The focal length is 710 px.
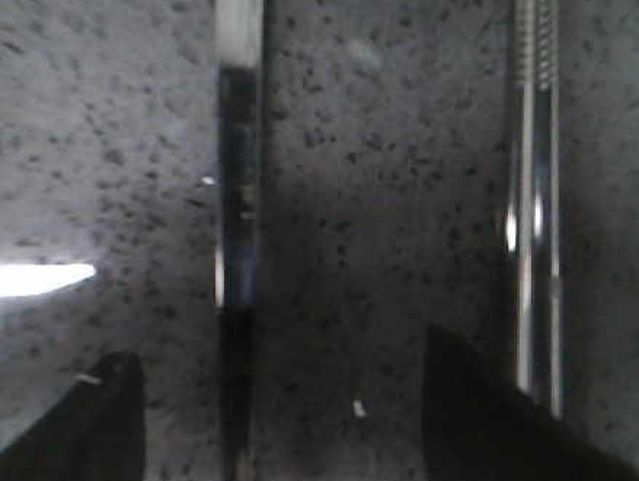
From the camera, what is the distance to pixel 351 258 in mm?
138

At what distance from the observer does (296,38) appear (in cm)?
13.1

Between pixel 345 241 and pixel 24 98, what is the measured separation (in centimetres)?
6.5

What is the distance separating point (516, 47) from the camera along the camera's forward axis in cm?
13.5

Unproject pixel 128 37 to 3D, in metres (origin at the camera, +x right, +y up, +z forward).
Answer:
(-0.035, 0.037, 0.127)

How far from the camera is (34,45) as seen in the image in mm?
126

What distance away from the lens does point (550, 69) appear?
0.14 m

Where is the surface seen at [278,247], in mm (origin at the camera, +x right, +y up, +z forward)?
(-8, -1, 136)

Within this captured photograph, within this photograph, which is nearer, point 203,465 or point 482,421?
point 482,421

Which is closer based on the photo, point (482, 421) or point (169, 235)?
point (482, 421)

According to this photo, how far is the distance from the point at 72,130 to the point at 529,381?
3.93 inches

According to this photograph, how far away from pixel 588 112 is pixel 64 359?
0.11 m

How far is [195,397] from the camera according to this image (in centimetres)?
13.9

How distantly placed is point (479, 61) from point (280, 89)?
38 mm

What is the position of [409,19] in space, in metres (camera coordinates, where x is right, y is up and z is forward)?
(0.017, 0.041, 0.133)

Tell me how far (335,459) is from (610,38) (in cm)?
9.6

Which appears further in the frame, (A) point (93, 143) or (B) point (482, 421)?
(A) point (93, 143)

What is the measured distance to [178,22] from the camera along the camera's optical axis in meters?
0.13

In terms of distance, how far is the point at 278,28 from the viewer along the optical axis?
13.0cm

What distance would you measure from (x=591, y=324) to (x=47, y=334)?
105 mm

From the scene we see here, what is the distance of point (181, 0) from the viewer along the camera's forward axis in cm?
12.7
